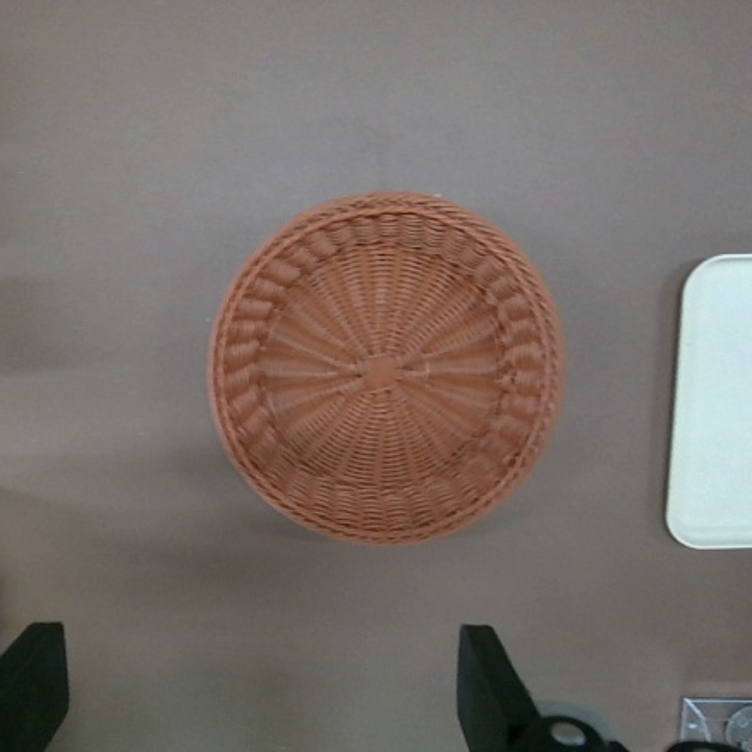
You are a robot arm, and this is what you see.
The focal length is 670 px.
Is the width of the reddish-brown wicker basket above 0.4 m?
no
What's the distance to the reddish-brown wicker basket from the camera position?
Maybe 0.587 m.
